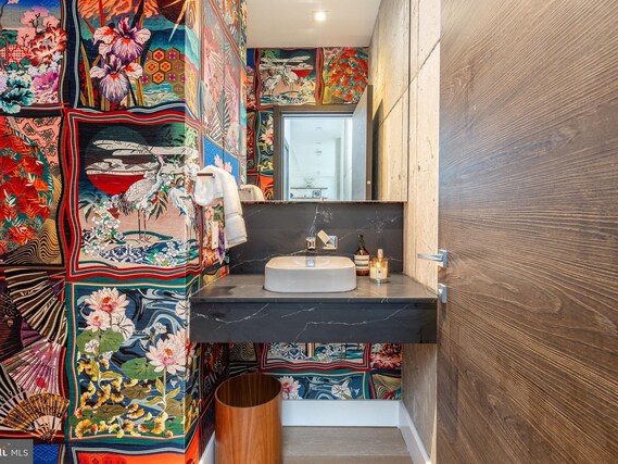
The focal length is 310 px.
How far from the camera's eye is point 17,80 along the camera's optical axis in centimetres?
109

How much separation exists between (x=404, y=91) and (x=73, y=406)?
189cm

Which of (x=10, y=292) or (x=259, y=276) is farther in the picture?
(x=259, y=276)

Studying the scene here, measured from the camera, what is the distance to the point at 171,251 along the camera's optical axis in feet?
3.61

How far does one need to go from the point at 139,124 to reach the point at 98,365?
89 centimetres

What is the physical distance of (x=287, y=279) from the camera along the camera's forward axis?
1199mm

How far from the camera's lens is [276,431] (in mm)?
1340

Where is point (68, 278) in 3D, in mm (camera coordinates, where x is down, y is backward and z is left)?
(170, -1104, 874)

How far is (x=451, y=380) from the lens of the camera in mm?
892

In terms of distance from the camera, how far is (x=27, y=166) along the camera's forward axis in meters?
1.10

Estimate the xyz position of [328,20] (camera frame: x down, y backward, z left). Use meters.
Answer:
(-1.18, -1.71, -0.11)

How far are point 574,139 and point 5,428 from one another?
1864mm

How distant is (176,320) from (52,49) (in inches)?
42.0

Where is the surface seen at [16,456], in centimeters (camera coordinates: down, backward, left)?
(83, -111, 108)

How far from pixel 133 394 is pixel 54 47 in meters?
1.28

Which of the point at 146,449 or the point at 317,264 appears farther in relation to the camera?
the point at 317,264

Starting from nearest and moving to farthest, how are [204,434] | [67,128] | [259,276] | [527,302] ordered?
[527,302] → [67,128] → [204,434] → [259,276]

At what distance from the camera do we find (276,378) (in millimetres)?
1641

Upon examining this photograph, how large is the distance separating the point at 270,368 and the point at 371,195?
114 centimetres

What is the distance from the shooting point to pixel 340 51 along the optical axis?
1.78m

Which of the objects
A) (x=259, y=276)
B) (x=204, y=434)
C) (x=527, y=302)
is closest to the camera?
(x=527, y=302)

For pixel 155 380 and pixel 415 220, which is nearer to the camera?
pixel 155 380

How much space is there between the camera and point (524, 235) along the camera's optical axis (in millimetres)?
600
